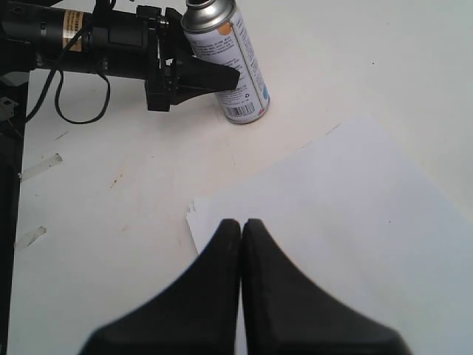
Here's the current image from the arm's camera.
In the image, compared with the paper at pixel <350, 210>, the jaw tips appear lower.
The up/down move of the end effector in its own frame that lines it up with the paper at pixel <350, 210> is 8.7 cm down.
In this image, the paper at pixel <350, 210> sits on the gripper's right.
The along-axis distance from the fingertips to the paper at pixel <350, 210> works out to 20.1 cm.
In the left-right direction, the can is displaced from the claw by 1.8 cm to the left.
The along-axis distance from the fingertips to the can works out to 25.5 cm.
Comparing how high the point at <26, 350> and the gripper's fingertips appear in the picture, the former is lower.
